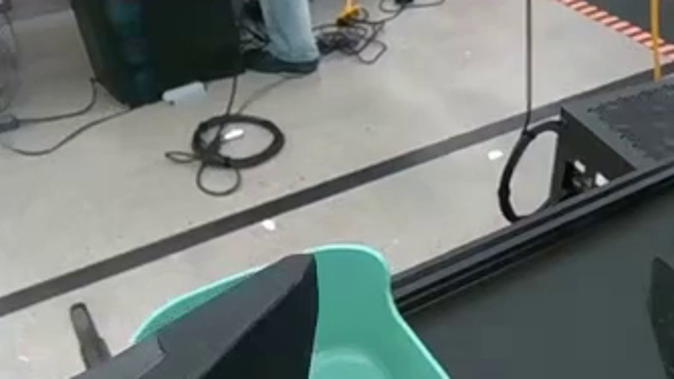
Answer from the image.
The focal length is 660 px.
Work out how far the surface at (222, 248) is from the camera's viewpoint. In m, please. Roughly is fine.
1.78 metres
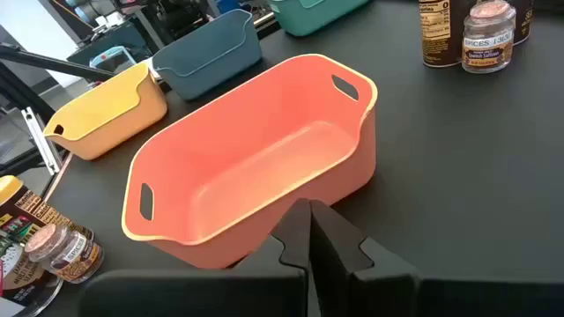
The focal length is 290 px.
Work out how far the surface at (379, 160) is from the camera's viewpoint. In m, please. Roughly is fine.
0.26 metres
